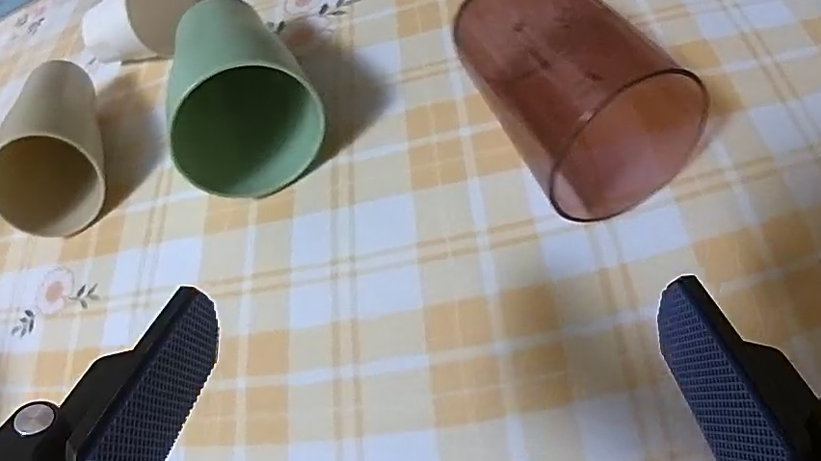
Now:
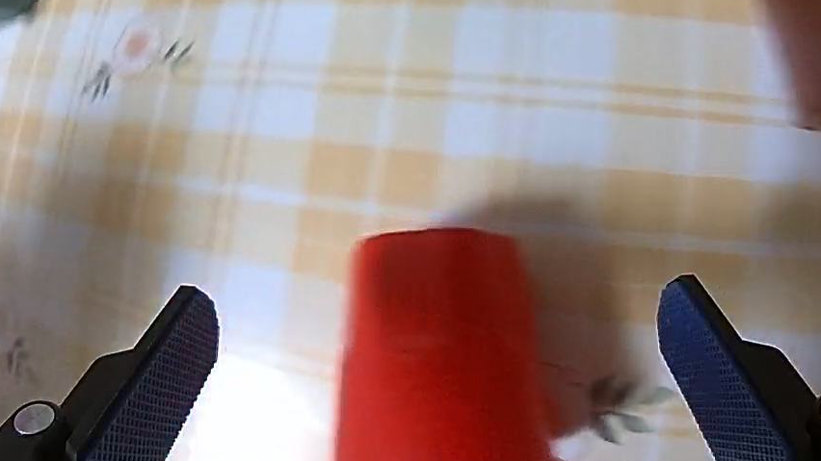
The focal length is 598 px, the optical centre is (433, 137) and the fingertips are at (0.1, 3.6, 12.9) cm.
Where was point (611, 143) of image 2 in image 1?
[422, 288]
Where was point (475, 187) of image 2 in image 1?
[319, 348]
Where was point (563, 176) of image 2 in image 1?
[388, 322]
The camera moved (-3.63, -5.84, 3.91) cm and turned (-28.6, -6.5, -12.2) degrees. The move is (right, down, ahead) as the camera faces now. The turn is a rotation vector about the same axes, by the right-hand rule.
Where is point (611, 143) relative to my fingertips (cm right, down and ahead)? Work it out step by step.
In image 1: (422, 288)
Lens distortion: small
Without the rotation = (422, 288) rotated by (28.6, 6.5, 12.2) degrees = (492, -13)
Parallax in y = -13 - 143 = -156 px
Pixels from centre = -13 - 137 = -150 px
Depth = (focal length · move down - pixels from centre · move ahead) / parallax = (598 · (-5.84) - (-150) · 3.91) / (-156) = (-3492.32 - (-586.5)) / (-156) = -2905.82 / (-156) = 18.6 cm
Right of the camera ≈ 5.7 cm
Down from the camera ≈ 0.2 cm
Offset = (right, down, depth) - fingertips = (5.7, 0.2, 18.6) - (0.1, 3.6, 12.9) = (5.6, -3.4, 5.7) cm
Is that point where the fingertips would close? no
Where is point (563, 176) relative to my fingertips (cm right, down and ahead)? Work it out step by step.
In image 1: (388, 322)
Lens distortion: small
Without the rotation = (388, 322) rotated by (28.6, 6.5, 12.2) degrees = (452, 12)
Parallax in y = 12 - 176 = -164 px
Pixels from centre = 12 - 137 = -125 px
Depth = (focal length · move down - pixels from centre · move ahead) / parallax = (598 · (-5.84) - (-125) · 3.91) / (-164) = (-3492.32 - (-488.75)) / (-164) = -3003.57 / (-164) = 18.3 cm
Right of the camera = (x - centre x) · depth / focal length = (563 - 433) · 18.3 / 598 = 4.0 cm
Down from the camera = (y - centre y) · depth / focal length = (176 - 137) · 18.3 / 598 = 1.2 cm
Offset = (right, down, depth) - fingertips = (4.0, 1.2, 18.3) - (0.1, 3.6, 12.9) = (3.9, -2.4, 5.4) cm
Is that point where the fingertips would close? no
